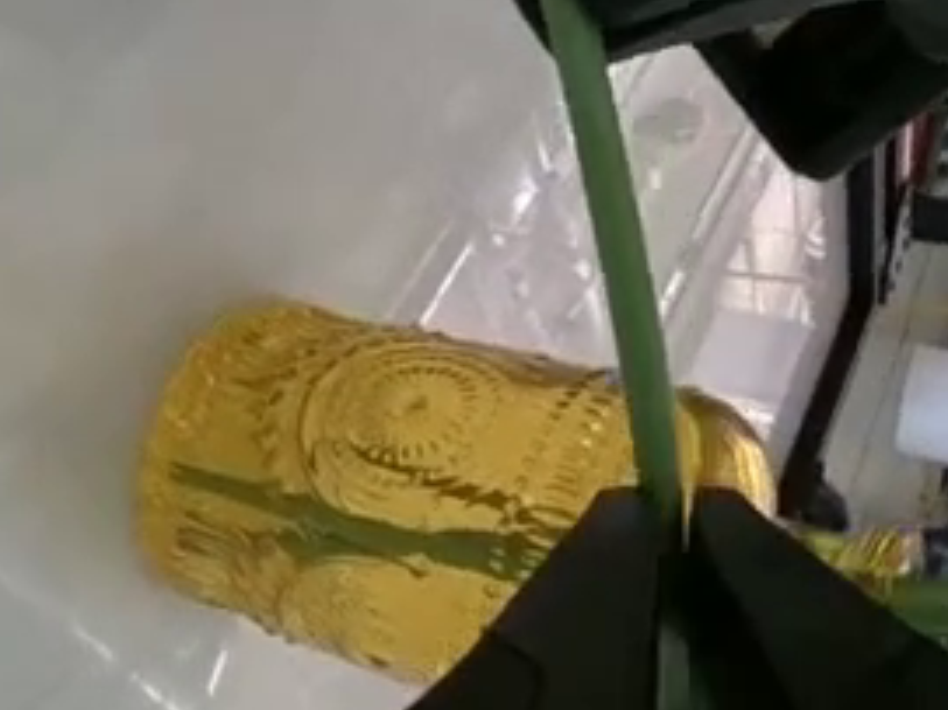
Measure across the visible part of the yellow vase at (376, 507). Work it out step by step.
Physical size ≈ 6.1 cm
Endpoints: (340, 655), (421, 329)
Size in the image = √((421 − 340)² + (655 − 329)²) = 336 px
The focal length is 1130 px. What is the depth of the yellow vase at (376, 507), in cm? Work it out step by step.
Distance from the camera = focal length × physical size / size in the image = 1130 × 6.1 / 336 = 20.5 cm
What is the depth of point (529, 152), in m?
0.315
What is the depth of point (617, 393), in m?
0.196
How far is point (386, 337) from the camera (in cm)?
21.2
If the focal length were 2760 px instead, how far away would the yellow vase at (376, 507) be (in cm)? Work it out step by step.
Distance from the camera = focal length × physical size / size in the image = 2760 × 6.1 / 336 = 50.1 cm
